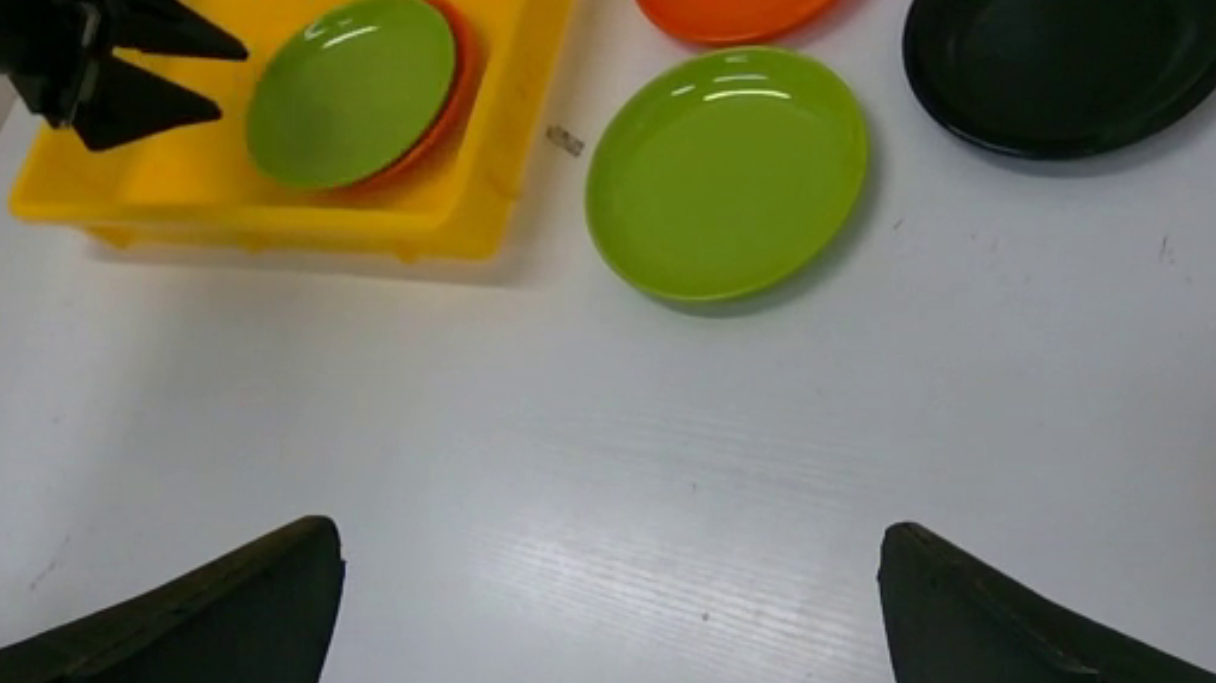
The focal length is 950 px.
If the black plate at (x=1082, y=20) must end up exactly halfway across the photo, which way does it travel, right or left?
left
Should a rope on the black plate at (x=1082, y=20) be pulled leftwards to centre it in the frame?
yes
